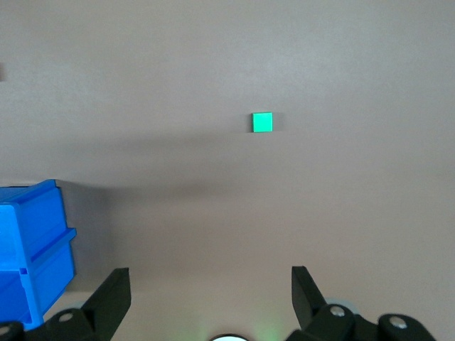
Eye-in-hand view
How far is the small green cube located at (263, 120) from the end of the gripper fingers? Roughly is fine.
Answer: 0.39 m
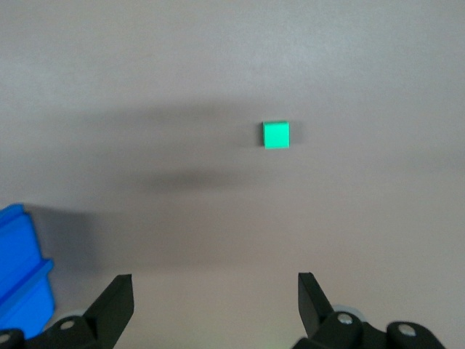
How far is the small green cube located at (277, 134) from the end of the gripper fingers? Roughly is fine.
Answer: 0.28 m
